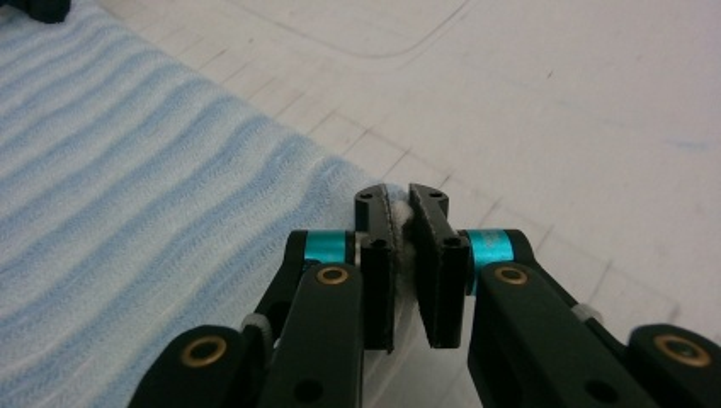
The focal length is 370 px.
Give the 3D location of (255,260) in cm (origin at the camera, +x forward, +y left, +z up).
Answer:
(12.0, 3.4, -1.9)

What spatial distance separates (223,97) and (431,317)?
14.0 cm

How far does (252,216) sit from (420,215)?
0.06 m

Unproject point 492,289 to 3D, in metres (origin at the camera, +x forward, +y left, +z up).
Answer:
(0.064, -0.023, -0.015)

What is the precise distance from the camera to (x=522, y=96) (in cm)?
15.6

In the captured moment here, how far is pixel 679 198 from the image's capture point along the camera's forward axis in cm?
12.5

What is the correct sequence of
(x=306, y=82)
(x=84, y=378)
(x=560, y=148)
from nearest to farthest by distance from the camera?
(x=84, y=378) < (x=560, y=148) < (x=306, y=82)

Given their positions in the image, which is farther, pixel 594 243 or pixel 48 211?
pixel 48 211

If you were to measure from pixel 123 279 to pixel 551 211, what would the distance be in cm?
14.9

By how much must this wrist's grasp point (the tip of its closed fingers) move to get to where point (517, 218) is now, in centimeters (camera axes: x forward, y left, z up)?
(1.4, -4.5, 0.1)

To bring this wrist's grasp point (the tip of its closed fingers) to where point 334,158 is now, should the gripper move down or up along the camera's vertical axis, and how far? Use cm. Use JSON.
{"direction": "up", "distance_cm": 2.3}

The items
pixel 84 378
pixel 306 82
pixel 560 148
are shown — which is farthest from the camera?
pixel 306 82

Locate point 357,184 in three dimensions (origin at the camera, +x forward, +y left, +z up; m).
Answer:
(0.121, 0.001, 0.006)

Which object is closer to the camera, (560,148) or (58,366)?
(58,366)

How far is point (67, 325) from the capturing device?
0.12 meters

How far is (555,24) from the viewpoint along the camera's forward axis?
17.9 cm

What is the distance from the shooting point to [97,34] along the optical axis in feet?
0.68

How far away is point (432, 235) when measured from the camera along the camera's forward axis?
79 mm

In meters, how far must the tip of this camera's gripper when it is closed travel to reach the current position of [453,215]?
0.03

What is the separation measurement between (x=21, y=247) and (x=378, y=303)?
143 mm

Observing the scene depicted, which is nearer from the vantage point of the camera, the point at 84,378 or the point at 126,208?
the point at 84,378

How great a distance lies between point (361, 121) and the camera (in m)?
0.16

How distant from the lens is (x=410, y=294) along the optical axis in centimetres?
9.3

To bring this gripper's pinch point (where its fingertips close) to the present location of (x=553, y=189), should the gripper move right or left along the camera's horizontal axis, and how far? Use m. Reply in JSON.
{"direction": "right", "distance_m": 0.060}

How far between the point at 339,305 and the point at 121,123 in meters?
0.16

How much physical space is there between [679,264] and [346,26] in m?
0.17

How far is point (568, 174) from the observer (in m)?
0.13
